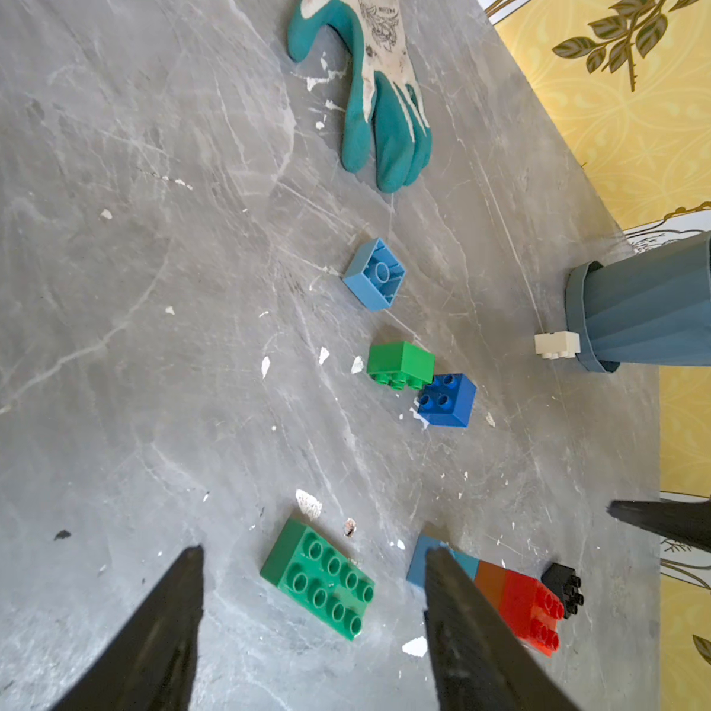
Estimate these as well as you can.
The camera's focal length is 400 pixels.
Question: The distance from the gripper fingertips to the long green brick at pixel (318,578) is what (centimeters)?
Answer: 13.6

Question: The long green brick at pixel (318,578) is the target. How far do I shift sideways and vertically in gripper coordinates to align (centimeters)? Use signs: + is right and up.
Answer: (0.5, -11.3)

